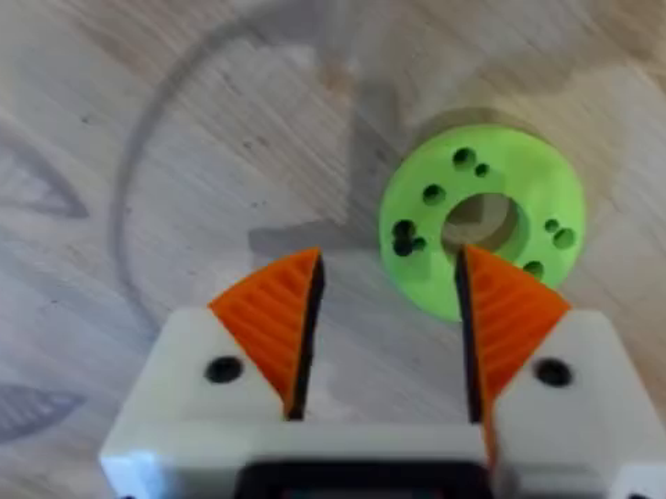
Checking: how far is point x=142, y=255 from my camera right now? Tell me briefly.
Looks like 24.1 centimeters.

What's the range from the camera to point x=11, y=419? Tell me briefly.
Close to 27.6 centimeters.

What's the z-distance of point x=70, y=337 from the camera? Tell me briefly.
Point x=70, y=337 sits about 25.7 centimeters away.

Can you tell how far point x=566, y=111 is from the camera? Tell me briefly.
It's 21.1 centimeters away.

For this image, determine the depth of point x=24, y=397. Tell me briefly.
It's roughly 27.1 centimeters from the lens.

Give me the range from the camera to point x=78, y=150. Tell me briefly.
Estimated at 22.3 centimeters.

How far away from the viewer does point x=289, y=133 sit? Tell me briefly.
Roughly 21.8 centimeters from the viewpoint.

